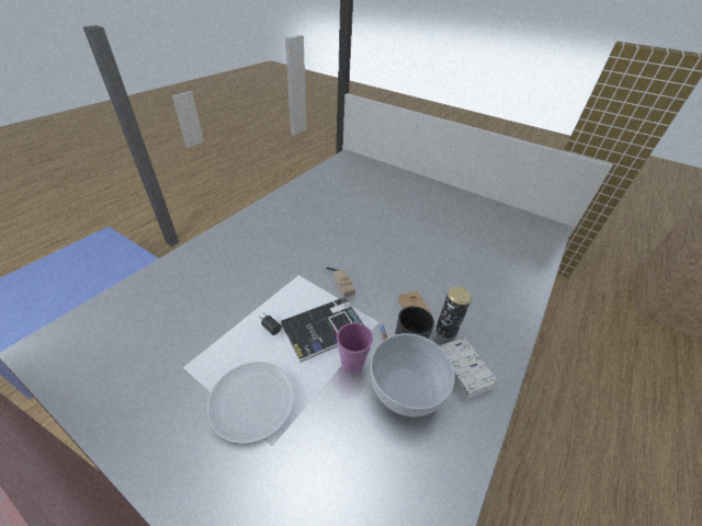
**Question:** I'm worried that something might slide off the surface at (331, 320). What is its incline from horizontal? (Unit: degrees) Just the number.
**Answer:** 0

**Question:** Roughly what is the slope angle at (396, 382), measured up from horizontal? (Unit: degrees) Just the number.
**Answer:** 0

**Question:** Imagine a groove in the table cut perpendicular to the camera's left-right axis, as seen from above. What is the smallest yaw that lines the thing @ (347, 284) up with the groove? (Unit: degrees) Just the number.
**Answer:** 24

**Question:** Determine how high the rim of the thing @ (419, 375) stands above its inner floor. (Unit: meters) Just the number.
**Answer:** 0.08

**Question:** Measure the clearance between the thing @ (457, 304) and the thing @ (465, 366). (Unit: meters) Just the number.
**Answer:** 0.02

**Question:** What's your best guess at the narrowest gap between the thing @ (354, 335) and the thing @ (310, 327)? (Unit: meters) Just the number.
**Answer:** 0.02

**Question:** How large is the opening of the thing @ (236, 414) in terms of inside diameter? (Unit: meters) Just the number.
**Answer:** 0.16

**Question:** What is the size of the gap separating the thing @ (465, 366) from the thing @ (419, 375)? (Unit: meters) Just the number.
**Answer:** 0.04

